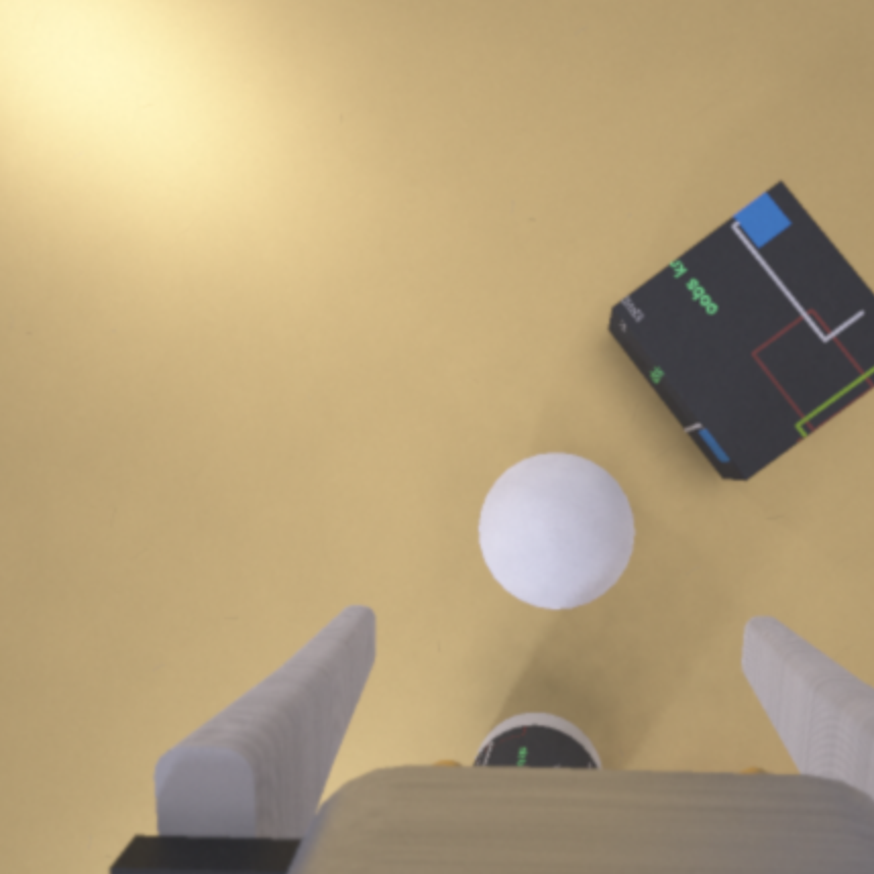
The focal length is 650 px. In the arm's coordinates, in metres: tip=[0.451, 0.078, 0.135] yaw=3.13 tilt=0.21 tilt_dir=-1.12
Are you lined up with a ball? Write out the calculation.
Ball: at (557, 530)
Going straight down, the gripper lands at: (569, 566)
Gap right in the picture ≈ -0.005 m
Gap up in the picture ≈ 0.014 m
Picture right, in the arm's axes = (cos(yaw), sin(yaw)) = (cos(3.13), sin(3.13)) = (-1.000, 0.012)
Picture up, in the arm's axes = (-sin(yaw), cos(yaw)) = (-0.012, -1.000)
Move = gap right × picture right + gap up × picture up = -0.005 × (-1.000, 0.012) + 0.014 × (-0.012, -1.000) = (0.005, -0.014) m
Target = tip + move = (0.451, 0.078) + (0.005, -0.014) = (0.456, 0.064) m
Length of the move = √(0.005² + (-0.014)²) = 0.015 m
Lined up (within 0.02 m)? 0.015 < 0.02, so yes
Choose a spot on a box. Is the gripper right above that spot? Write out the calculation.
Box: at (758, 335)
Going straight down, the gripper lands at: (569, 566)
Gap right in the picture ≈ 0.074 m
Gap up in the picture ≈ 0.095 m
Picture right, in the arm's axes = (cos(yaw), sin(yaw)) = (cos(3.13), sin(3.13)) = (-1.000, 0.012)
Picture up, in the arm's axes = (-sin(yaw), cos(yaw)) = (-0.012, -1.000)
Move = gap right × picture right + gap up × picture up = 0.074 × (-1.000, 0.012) + 0.095 × (-0.012, -1.000) = (-0.075, -0.094) m
Target = tip + move = (0.451, 0.078) + (-0.075, -0.094) = (0.376, -0.016) m
Length of the move = √((-0.075)² + (-0.094)²) = 0.120 m
Lined up (within 0.02 m)? 0.120 ≥ 0.02, so no
